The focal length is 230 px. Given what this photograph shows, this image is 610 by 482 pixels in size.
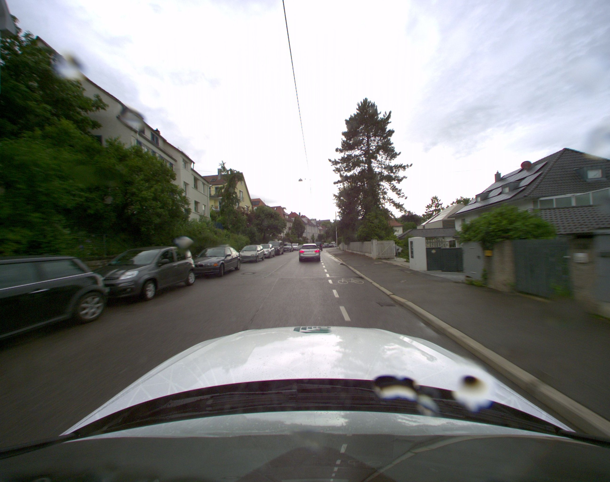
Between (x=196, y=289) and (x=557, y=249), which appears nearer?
(x=557, y=249)

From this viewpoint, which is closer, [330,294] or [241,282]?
[330,294]

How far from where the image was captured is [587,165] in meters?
19.4

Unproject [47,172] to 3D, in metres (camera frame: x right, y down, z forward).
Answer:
(-8.28, -2.10, 7.21)

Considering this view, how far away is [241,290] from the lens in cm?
772

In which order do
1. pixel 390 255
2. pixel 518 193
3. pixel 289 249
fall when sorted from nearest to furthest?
pixel 390 255 → pixel 518 193 → pixel 289 249

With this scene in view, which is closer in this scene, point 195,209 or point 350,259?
point 350,259

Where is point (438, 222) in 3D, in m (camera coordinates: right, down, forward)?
(23.48, -3.16, 41.47)

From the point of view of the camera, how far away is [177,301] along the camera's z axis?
6.41 meters

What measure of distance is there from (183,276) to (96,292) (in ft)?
11.2

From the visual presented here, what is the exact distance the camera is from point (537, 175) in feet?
68.1

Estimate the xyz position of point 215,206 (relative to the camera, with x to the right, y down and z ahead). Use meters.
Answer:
(-18.38, -6.43, 44.85)

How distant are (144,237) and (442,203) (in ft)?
266

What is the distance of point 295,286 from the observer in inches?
318

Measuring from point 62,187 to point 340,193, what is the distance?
79.6 feet

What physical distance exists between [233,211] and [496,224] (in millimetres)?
29224

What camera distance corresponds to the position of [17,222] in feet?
21.4

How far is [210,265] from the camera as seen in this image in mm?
10609

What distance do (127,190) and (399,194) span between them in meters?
23.9

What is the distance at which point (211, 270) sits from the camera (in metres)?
10.5

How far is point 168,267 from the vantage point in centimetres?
745

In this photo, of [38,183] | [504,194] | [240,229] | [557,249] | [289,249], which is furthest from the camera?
[289,249]

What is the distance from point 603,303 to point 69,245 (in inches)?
542
